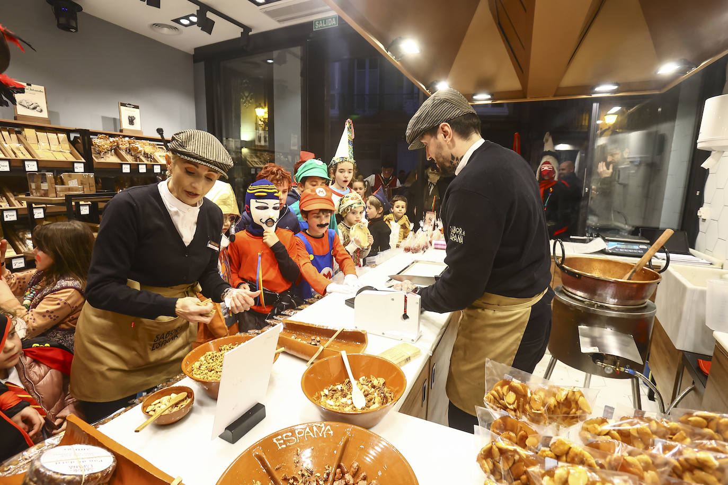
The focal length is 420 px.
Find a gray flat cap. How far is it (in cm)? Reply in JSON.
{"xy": [436, 114], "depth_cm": 166.3}
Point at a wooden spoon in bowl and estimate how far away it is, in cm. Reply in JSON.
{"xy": [354, 387], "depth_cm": 124.5}
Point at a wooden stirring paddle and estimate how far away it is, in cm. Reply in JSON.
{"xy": [161, 411], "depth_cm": 114.4}
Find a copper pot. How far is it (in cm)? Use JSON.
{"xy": [607, 279], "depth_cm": 201.7}
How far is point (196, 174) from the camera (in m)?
1.54
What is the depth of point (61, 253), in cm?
207.3
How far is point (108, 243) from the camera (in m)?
1.50
